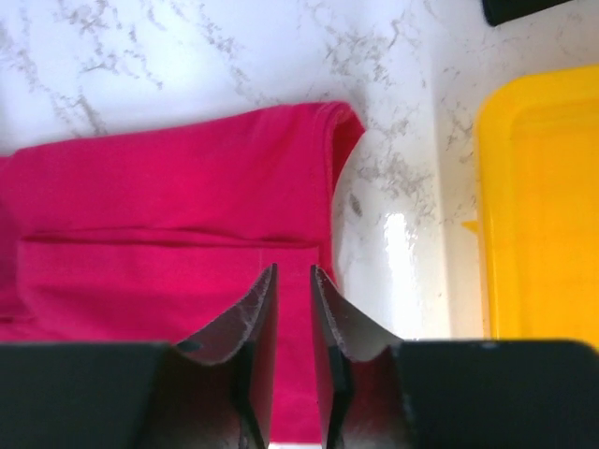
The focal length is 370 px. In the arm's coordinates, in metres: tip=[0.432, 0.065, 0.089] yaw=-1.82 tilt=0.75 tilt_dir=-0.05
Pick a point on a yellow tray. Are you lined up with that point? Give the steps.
Yellow tray: pixel (537, 130)
Going straight down, the gripper lands at: (311, 249)
Offset right in the image ≈ 0.118 m
Offset up in the image ≈ 0.064 m
Image right, in the arm's axes = (cos(yaw), sin(yaw)) = (cos(-1.82), sin(-1.82)) = (-0.247, -0.969)
Image up, in the arm's axes = (-sin(yaw), cos(yaw)) = (0.969, -0.247)
Move = offset right × image right + offset up × image up = 0.118 × (-0.247, -0.969) + 0.064 × (0.969, -0.247) = (0.033, -0.130) m
Goal = tip + move = (0.432, 0.065) + (0.033, -0.130) = (0.465, -0.065) m
Length of the move = √(0.033² + (-0.130)²) = 0.134 m
Lined up (within 0.02 m)? 0.134 ≥ 0.02, so no
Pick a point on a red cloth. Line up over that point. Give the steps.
Red cloth: pixel (127, 231)
Going straight down, the gripper lands at: (311, 249)
Offset right in the image ≈ -0.120 m
Offset up in the image ≈ 0.006 m
Image right, in the arm's axes = (cos(yaw), sin(yaw)) = (cos(-1.82), sin(-1.82)) = (-0.247, -0.969)
Image up, in the arm's axes = (-sin(yaw), cos(yaw)) = (0.969, -0.247)
Move = offset right × image right + offset up × image up = -0.120 × (-0.247, -0.969) + 0.006 × (0.969, -0.247) = (0.035, 0.115) m
Goal = tip + move = (0.432, 0.065) + (0.035, 0.115) = (0.467, 0.180) m
Length of the move = √(0.035² + 0.115²) = 0.120 m
Lined up before moving (within 0.02 m)? 0.120 ≥ 0.02, so no
